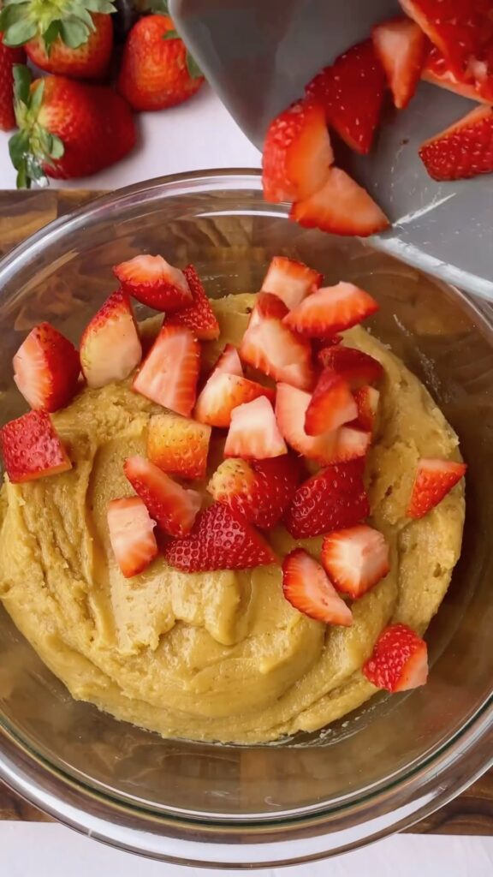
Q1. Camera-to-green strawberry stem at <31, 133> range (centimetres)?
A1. Approx. 49.8 cm

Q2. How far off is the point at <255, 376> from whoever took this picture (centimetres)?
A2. Approx. 46.3 cm

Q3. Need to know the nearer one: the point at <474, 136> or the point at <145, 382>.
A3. The point at <474, 136>

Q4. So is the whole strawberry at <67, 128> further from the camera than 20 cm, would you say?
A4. Yes

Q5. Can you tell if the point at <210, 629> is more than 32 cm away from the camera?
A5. Yes

